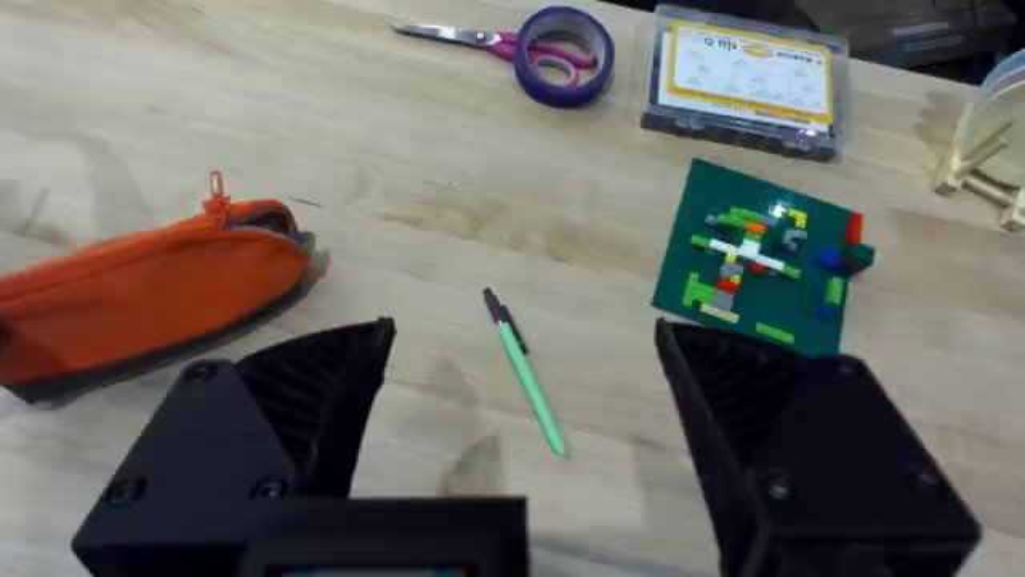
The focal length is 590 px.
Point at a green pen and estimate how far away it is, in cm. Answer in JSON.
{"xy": [526, 377], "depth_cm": 46.1}
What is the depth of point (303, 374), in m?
0.148
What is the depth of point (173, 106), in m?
0.543
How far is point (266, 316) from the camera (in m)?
0.472
